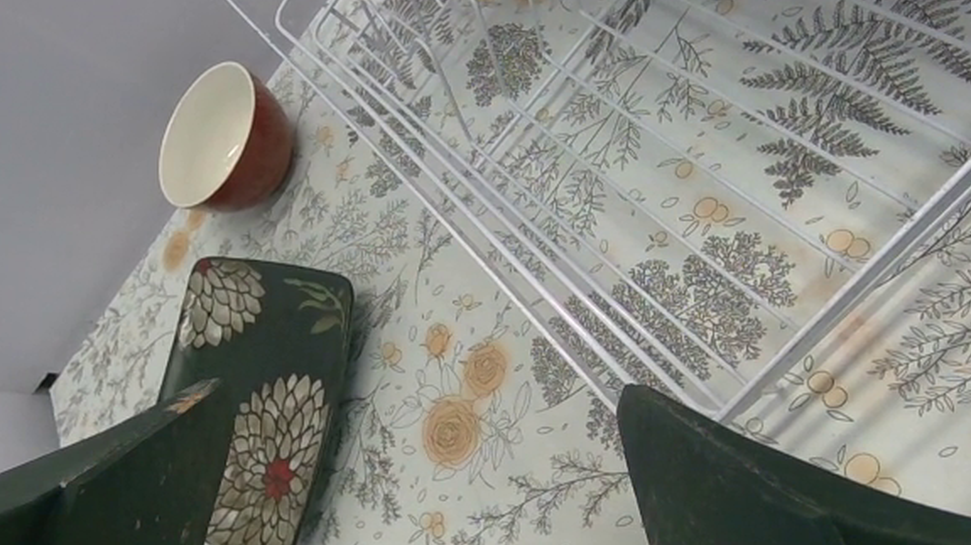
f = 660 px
Query: do i go right to grab the black square flowered plate seen at (262,324)? Return a boolean.
Result: false
Query: How deep is the black square flowered plate seen at (262,324) relative to the fingertips, in the gripper's pointing direction, in cm?
Result: 22.4
